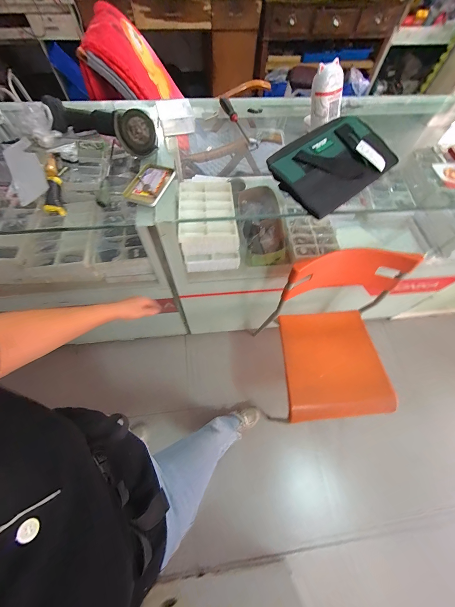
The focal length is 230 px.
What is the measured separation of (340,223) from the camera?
0.96 m

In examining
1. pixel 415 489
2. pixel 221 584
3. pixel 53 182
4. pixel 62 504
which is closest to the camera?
pixel 62 504

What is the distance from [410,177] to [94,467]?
4.444ft

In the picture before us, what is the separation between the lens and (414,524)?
1024 millimetres

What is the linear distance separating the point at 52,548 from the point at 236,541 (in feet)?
3.51

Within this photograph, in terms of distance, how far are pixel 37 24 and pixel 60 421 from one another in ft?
8.40

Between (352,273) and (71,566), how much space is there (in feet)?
2.91

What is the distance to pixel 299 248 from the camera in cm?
81.8

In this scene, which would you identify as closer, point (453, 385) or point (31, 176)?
point (31, 176)

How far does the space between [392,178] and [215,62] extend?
1881 millimetres

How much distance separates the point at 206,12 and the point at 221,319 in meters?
2.12

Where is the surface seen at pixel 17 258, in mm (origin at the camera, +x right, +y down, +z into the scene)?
(-593, -127, 659)

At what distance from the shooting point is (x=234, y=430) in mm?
1030

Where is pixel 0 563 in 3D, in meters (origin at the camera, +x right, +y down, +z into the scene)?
(-0.247, 0.282, 0.254)

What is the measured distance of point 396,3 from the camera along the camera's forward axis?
1.67 meters

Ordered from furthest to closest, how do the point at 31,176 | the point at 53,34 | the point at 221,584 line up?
the point at 53,34 > the point at 221,584 > the point at 31,176

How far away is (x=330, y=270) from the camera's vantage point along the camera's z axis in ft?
2.46

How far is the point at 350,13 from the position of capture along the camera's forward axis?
170.6 cm

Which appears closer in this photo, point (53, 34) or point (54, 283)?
point (54, 283)

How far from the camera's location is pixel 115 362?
3.977 feet

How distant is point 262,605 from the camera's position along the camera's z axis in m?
0.73

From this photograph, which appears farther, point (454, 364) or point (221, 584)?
point (454, 364)

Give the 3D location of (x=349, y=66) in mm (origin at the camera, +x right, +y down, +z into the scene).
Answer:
(1018, -1981, 1954)
